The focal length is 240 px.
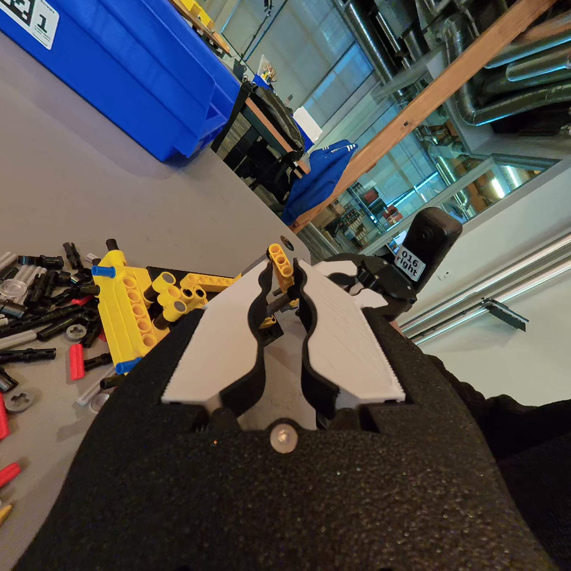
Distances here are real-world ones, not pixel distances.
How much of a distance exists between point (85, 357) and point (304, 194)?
1.803 meters

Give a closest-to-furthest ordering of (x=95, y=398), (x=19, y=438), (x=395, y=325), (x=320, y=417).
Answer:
(x=19, y=438) → (x=95, y=398) → (x=320, y=417) → (x=395, y=325)

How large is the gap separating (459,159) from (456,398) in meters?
5.999

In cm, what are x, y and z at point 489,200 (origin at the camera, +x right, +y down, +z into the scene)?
(303.2, -126.3, 356.3)

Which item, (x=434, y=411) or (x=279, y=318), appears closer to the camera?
(x=434, y=411)

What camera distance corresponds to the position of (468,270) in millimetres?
2691

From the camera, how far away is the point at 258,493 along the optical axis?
4.4cm

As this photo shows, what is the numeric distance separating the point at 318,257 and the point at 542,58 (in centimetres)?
254.0

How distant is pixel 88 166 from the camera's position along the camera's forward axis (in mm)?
186

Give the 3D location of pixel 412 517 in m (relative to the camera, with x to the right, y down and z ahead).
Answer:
(0.022, 0.040, 0.041)

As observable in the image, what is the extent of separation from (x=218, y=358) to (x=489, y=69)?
14.376 feet

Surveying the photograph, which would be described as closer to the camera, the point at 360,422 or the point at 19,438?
the point at 360,422

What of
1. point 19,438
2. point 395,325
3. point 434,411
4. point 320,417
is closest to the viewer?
point 434,411

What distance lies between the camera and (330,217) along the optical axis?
4573mm

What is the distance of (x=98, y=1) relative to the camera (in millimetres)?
187

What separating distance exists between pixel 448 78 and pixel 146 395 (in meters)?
3.019

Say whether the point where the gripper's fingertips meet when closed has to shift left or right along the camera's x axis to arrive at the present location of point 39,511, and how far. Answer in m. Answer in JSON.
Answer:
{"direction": "left", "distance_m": 0.082}

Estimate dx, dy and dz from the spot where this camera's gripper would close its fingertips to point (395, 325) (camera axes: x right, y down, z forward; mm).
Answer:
(1115, 424, 2284)

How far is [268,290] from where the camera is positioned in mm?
130

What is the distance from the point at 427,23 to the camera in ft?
10.333

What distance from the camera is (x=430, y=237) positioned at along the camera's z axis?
24.4 centimetres

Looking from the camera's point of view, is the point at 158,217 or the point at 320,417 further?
the point at 320,417

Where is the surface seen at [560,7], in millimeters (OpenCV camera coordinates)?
(2268, -2293, 1979)

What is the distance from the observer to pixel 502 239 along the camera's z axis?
8.177 feet

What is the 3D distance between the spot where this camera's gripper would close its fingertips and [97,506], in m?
0.127

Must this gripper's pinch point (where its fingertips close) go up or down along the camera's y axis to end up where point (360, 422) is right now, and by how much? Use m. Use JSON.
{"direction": "down", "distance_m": 0.050}

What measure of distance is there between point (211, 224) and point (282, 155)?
1310 mm
